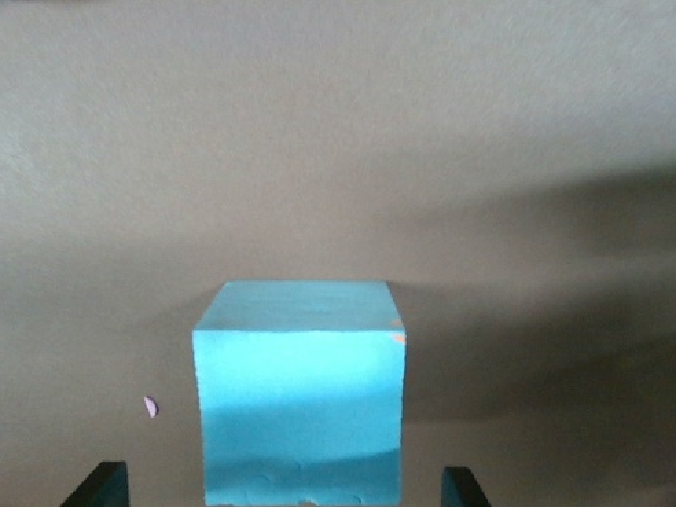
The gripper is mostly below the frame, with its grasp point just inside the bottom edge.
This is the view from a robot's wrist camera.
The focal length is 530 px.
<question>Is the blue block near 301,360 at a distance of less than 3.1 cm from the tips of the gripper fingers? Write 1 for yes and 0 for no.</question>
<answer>0</answer>
